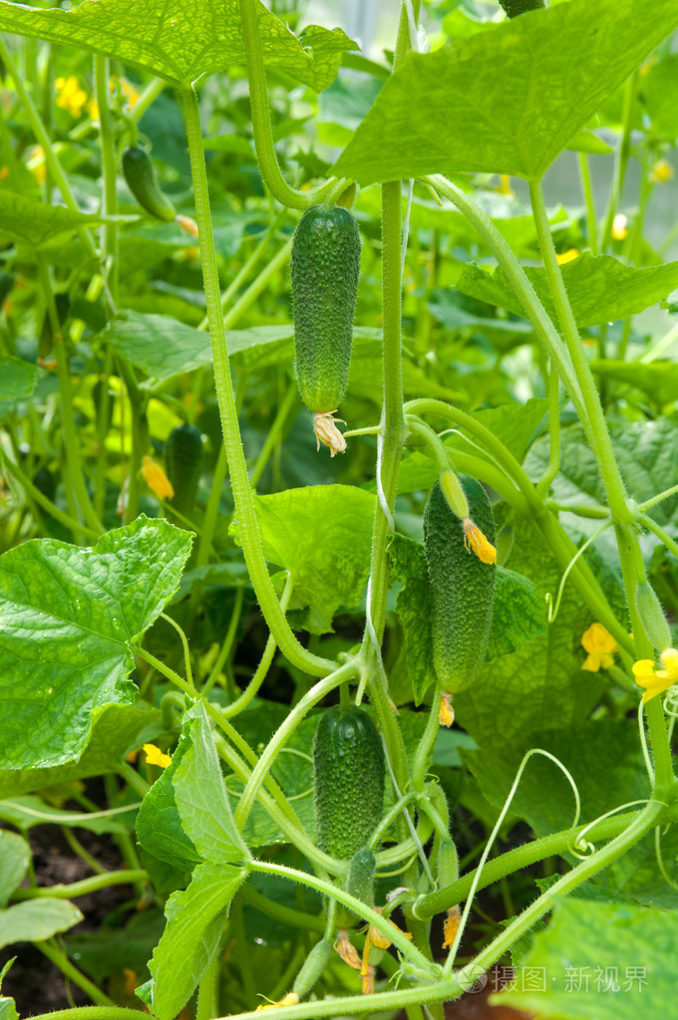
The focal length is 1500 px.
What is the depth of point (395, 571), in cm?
72.9
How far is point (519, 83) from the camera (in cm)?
61.8
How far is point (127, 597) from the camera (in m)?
0.744
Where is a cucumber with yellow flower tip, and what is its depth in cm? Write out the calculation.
Position in the image: (325, 311)
Edge pixels: (325, 207), (333, 454)
Size in the image = sqrt((333 - 325)^2 + (454 - 207)^2) = 247 px
Actual size ≈ 11.0 cm
Depth = focal length * actual size / size in the image = 1500 * 11.0 / 247 = 66.8 cm
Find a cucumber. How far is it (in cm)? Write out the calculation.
Position in the image: (459, 587)
Edge pixels: (461, 476), (461, 688)
Size in the image = 688 - 476 = 212 px
Actual size ≈ 9.8 cm
Depth = focal length * actual size / size in the image = 1500 * 9.8 / 212 = 69.3 cm
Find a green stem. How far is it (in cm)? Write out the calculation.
Position in the image: (231, 416)
Edge pixels: (182, 90), (297, 665)
Size in the image = sqrt((297 - 182)^2 + (665 - 90)^2) = 586 px
Actual size ≈ 27.4 cm
Depth = focal length * actual size / size in the image = 1500 * 27.4 / 586 = 70.1 cm
